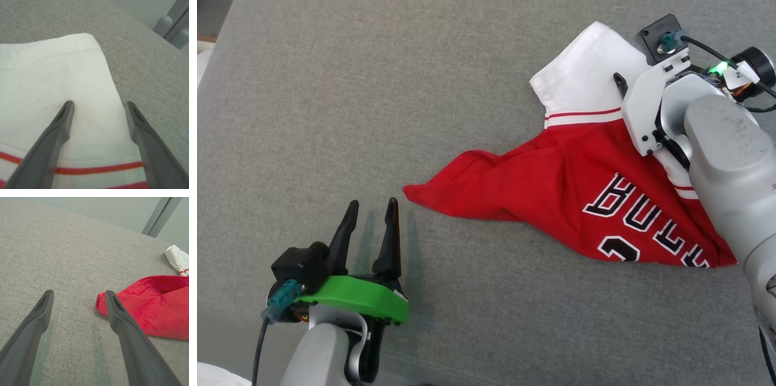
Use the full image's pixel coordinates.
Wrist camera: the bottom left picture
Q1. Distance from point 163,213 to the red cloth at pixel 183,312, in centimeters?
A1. 59.2 cm

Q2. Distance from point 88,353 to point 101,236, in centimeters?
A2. 23.0 cm

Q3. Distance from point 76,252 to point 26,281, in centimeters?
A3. 9.6 cm

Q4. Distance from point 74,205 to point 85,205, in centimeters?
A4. 5.1 cm

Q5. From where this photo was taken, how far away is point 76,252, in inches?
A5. 8.1 in

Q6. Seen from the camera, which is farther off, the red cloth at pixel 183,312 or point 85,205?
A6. point 85,205

